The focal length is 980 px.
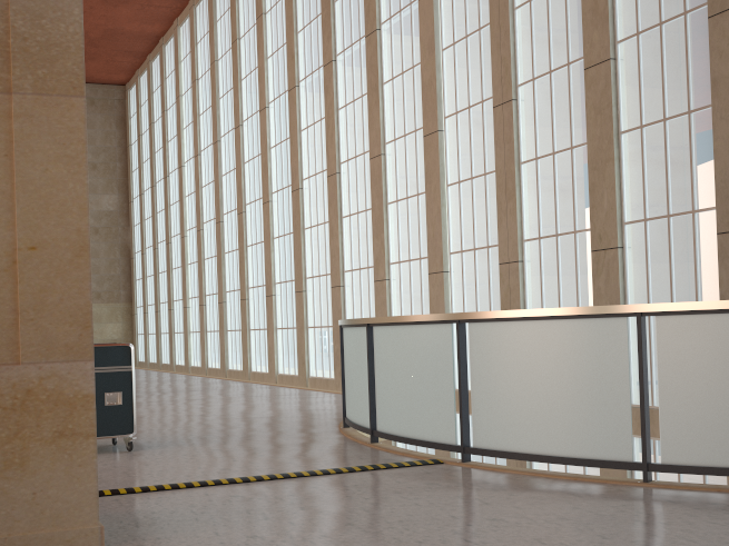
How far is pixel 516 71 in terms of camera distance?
70.8ft

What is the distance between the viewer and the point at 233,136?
41.1 metres

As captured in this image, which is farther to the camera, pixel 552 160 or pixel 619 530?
pixel 552 160

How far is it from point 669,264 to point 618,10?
4.91 metres

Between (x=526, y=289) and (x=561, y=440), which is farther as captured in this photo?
(x=526, y=289)

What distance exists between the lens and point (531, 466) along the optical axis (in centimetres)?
2114

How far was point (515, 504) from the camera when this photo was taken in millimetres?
8804

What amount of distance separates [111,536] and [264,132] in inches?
1182

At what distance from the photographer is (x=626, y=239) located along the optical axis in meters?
18.3

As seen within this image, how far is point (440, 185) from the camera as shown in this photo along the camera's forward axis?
24.5m

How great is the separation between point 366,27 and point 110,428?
58.4ft

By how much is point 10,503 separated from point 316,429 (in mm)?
8872

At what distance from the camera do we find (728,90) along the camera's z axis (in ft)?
52.0

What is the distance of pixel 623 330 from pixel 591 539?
3060 millimetres

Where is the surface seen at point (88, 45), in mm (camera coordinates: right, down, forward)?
(-14830, -12238, 53062)

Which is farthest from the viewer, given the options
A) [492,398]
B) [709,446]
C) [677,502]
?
[492,398]

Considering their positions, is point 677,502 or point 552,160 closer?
point 677,502

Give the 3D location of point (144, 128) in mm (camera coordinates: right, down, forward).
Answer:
(-12846, -8417, 57452)

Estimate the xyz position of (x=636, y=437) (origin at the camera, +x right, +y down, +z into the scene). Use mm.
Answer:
(4975, 3023, 18086)

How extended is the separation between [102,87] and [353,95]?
35703 millimetres

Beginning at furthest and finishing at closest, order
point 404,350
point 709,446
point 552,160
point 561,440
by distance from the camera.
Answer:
point 552,160 → point 404,350 → point 561,440 → point 709,446

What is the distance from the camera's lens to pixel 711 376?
9.32m

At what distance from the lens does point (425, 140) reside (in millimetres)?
25200
